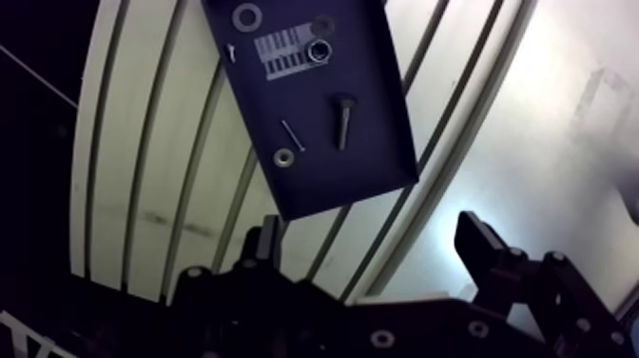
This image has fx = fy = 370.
What depth does the camera see the thin pin seen at (x=292, y=135) at? (in inches) Format: JSON
Answer: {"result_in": 12}
What's the 3D distance the thin pin seen at (x=292, y=135) to the barcode label seen at (x=284, y=52)? (in inches) Format: JSON
Answer: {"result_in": 3}
What distance is the barcode label seen at (x=284, y=52) from the camera at? (in inches) Format: JSON
Answer: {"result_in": 11}
What is the distance between the camera and the point at (x=194, y=53)? (in inches) Format: JSON
Answer: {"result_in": 11}
which of the washer seen at (x=284, y=157) and the point at (x=476, y=305) does the camera see from farther away
Format: JSON
Answer: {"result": "washer seen at (x=284, y=157)"}
What's the distance to the nut seen at (x=319, y=51) from the camera position? (in inches) Format: JSON
Answer: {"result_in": 11}
What's the straight distance from the washer seen at (x=284, y=157) over to the nut seen at (x=319, y=51)? (in inches) Format: JSON
Answer: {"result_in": 4}
